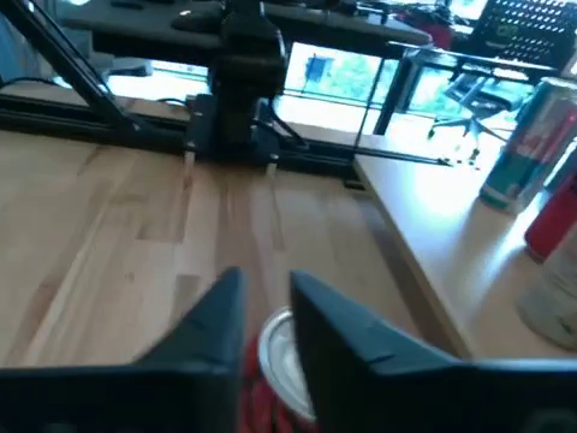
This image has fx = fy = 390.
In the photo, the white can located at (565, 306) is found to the right of the gripper.
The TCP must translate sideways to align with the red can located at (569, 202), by two hundred seventy-four millimetres to the right.
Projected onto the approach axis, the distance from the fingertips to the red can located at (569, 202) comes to two hundred nineteen millimetres.
